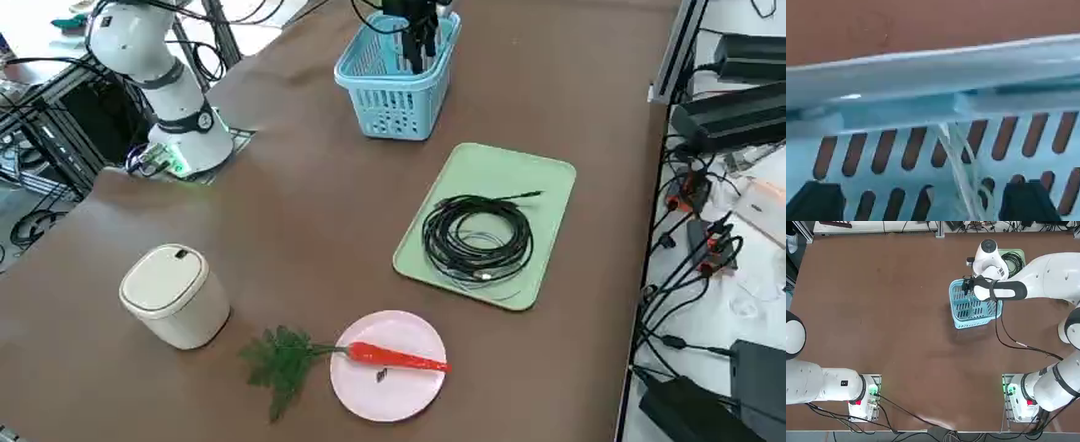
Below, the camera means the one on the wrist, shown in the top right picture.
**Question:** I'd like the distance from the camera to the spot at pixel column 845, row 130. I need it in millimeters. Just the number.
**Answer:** 105

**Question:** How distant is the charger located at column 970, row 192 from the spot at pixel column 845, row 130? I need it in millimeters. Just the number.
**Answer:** 191

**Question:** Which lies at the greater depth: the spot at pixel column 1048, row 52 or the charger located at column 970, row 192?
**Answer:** charger located at column 970, row 192

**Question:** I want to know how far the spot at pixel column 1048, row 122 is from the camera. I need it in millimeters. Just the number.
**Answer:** 271

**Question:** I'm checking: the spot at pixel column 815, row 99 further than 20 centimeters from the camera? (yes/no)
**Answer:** No.

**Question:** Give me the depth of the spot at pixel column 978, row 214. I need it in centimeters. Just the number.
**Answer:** 28.5

